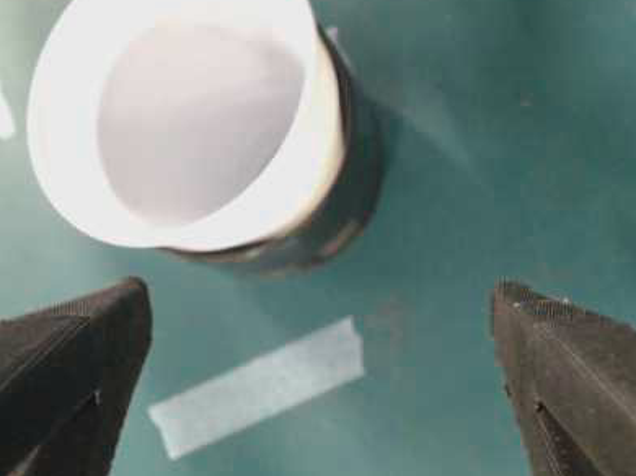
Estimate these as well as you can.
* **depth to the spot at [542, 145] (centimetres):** 32.6
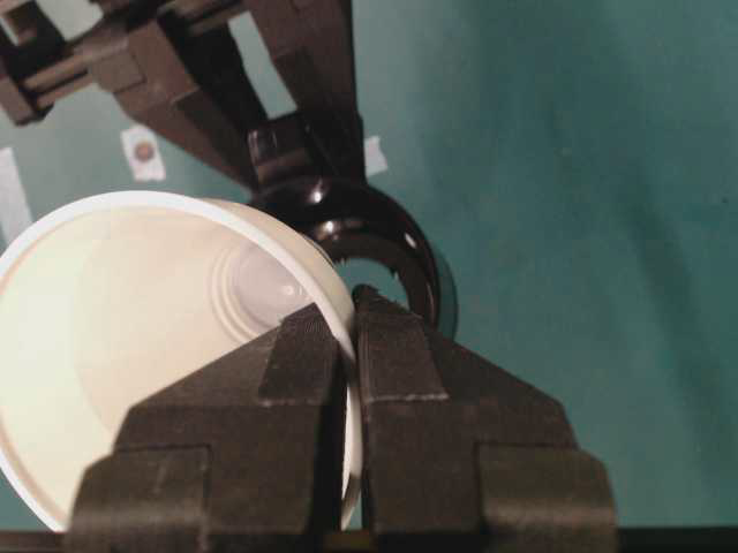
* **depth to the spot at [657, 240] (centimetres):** 36.8
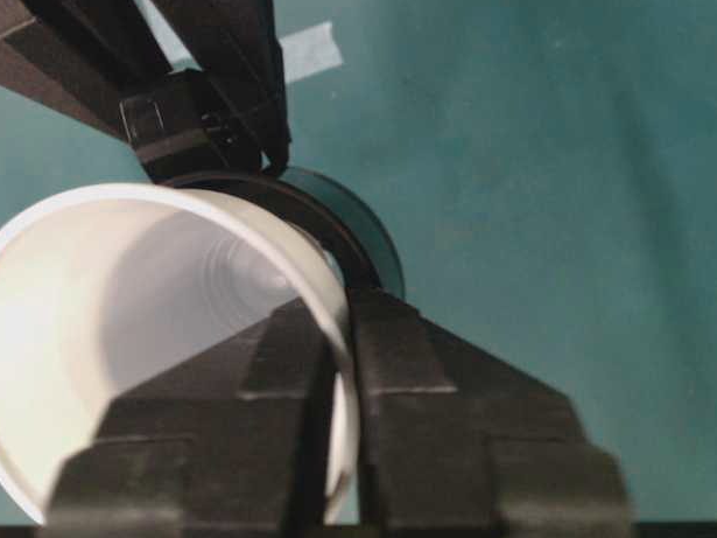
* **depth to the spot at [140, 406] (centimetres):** 8.5
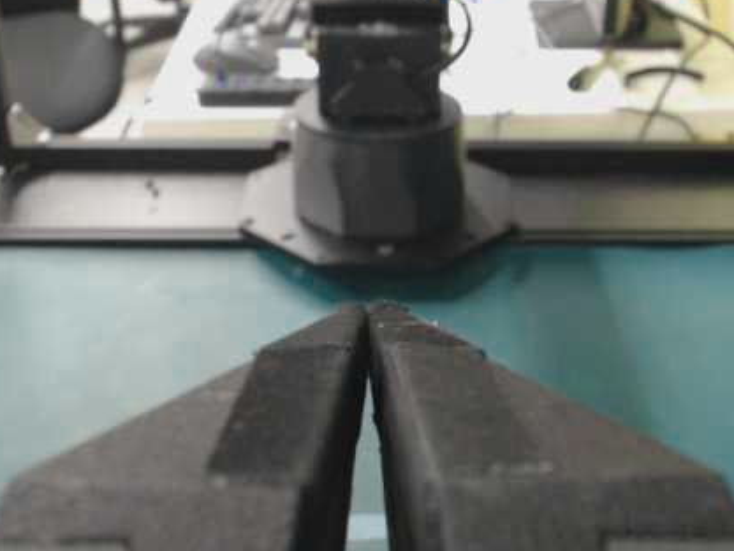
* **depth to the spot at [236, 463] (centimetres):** 9.4
